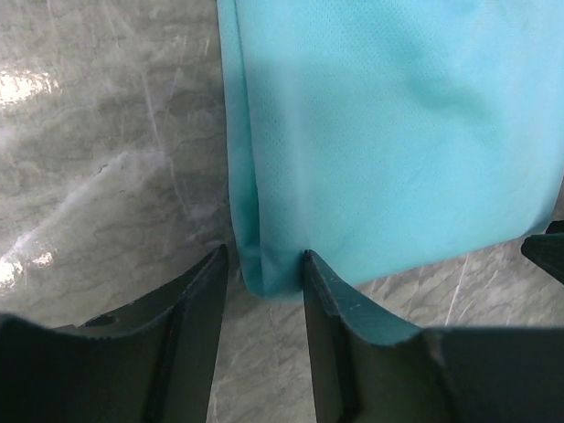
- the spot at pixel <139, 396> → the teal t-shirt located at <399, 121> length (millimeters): 151
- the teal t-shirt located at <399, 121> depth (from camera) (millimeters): 166
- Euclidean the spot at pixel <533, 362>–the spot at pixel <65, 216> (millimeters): 134
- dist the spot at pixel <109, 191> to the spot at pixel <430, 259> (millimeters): 166
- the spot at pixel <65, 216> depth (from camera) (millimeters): 122
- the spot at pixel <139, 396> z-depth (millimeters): 62
